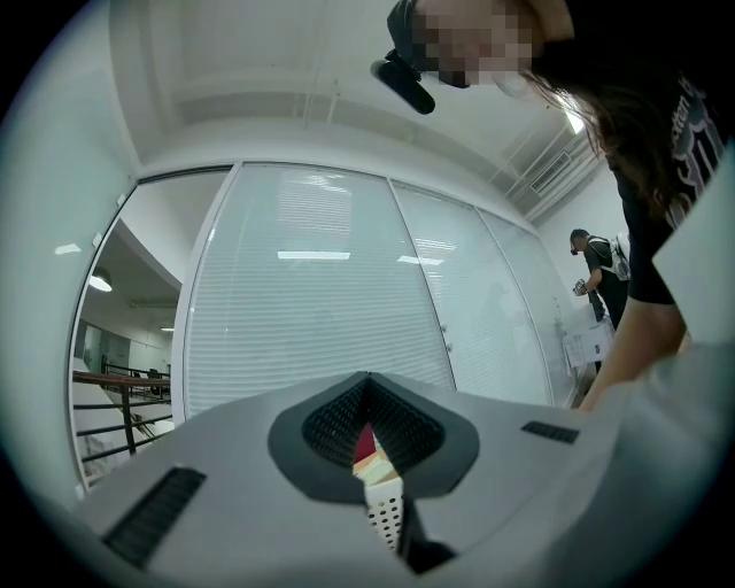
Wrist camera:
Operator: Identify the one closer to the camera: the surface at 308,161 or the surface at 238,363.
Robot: surface at 238,363
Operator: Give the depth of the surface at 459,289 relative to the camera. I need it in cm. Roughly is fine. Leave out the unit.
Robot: 96
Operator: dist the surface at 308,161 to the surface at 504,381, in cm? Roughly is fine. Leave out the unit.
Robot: 191
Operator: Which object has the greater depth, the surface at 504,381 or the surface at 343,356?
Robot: surface at 504,381
